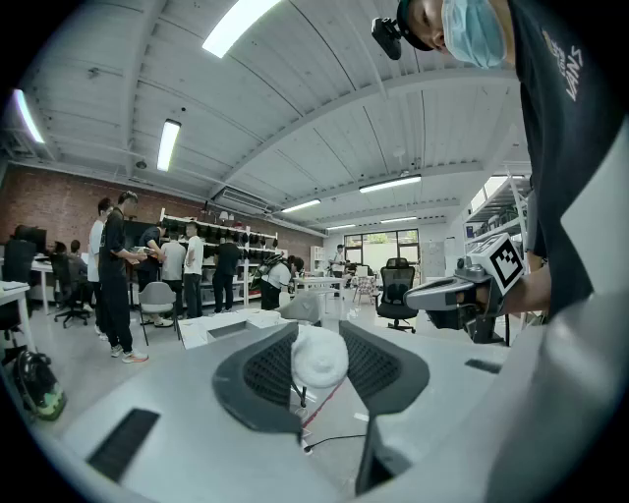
Q: Is pixel (327, 246) less than 340 cm out from the lens? Yes or no?
A: No
Q: Ranking pixel (280, 205) and pixel (316, 131) by distance from the camera, which comes out farther?
A: Pixel (280, 205)
Q: From the viewpoint of this shot, is pixel (375, 233) under 200 cm away? Yes or no?
A: No
